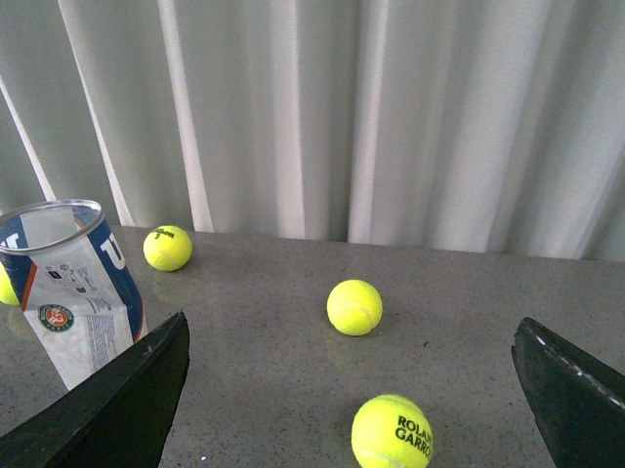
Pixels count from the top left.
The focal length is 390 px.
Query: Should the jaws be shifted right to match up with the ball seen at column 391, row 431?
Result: yes
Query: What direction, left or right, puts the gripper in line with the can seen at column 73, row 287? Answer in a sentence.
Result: The can seen at column 73, row 287 is positioned to the gripper's left.
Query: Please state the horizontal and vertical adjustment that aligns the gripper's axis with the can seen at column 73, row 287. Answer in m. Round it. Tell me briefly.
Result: Shift 0.18 m left and 0.10 m down.
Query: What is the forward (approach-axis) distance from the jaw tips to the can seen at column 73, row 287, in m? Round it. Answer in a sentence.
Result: Along the gripper's pointing direction, the can seen at column 73, row 287 lies ahead of the fingertips by 0.14 m.
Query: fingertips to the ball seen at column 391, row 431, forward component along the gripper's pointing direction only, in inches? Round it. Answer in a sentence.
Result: The axial distance from the jaws to the ball seen at column 391, row 431 is 4 in.
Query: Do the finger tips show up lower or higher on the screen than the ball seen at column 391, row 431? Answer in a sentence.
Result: The finger tips are higher in the photo.
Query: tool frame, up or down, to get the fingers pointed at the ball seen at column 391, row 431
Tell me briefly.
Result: The gripper should go down.
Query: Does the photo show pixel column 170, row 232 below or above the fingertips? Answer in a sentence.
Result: In the photo, pixel column 170, row 232 is above the fingertips.
